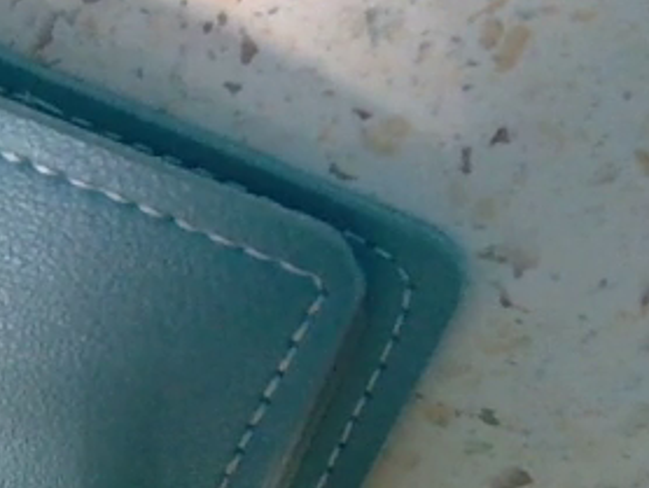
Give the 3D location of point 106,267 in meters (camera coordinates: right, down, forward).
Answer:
(-0.018, 0.002, 0.075)

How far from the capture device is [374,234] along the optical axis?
8.0 centimetres

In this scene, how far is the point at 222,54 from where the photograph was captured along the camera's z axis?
80 millimetres

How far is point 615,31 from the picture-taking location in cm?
7.3

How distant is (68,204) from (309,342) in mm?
23

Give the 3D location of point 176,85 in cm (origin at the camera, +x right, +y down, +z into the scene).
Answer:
(-1.3, -1.4, 8.2)

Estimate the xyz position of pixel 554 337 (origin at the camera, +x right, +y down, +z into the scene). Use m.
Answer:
(0.019, 0.008, 0.081)

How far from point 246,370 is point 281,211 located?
0.046 feet

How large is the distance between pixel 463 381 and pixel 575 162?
2.1 cm

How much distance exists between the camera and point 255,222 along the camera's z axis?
73mm

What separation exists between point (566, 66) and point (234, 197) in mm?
27

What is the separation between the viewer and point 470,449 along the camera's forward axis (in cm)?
8.6

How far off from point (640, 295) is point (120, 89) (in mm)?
48

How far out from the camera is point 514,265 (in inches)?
3.16

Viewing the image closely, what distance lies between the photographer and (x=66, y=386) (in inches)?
3.07

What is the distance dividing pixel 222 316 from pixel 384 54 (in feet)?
0.082

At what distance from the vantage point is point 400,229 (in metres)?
0.080

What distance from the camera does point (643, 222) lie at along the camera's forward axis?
7.7 cm
